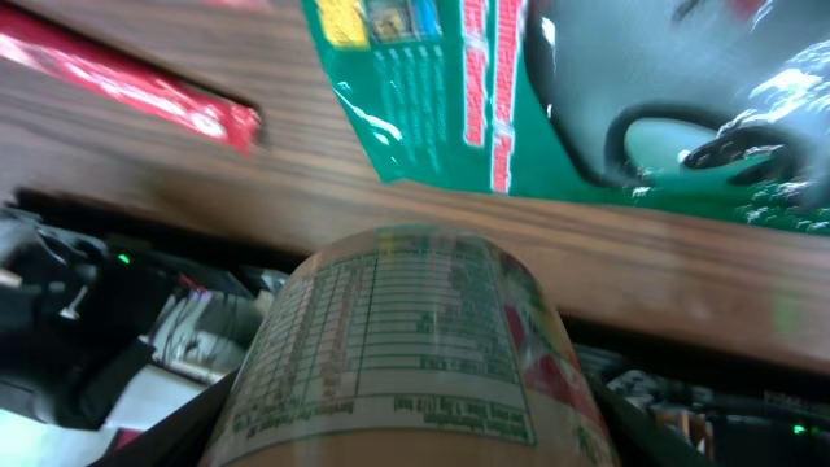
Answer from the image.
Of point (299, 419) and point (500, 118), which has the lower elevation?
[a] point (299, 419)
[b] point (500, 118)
[b] point (500, 118)
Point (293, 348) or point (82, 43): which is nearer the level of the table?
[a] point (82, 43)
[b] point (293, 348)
[a] point (82, 43)
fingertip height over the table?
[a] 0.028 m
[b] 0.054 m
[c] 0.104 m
[c] 0.104 m
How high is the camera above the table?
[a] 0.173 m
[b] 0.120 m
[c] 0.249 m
[b] 0.120 m
